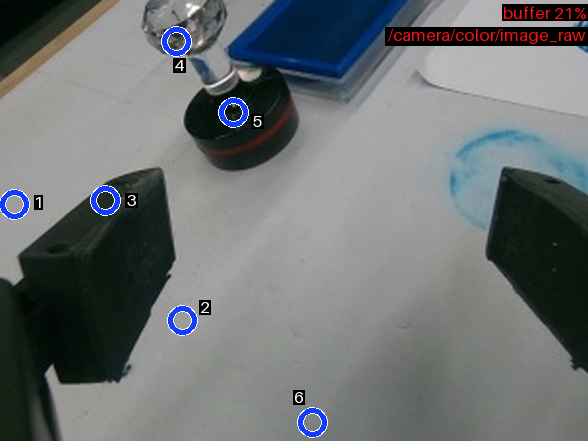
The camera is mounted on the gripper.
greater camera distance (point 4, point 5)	Point 5.
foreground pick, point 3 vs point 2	Point 3.
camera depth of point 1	255 mm.
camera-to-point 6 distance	127 mm.
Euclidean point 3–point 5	113 mm.
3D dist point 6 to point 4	144 mm.
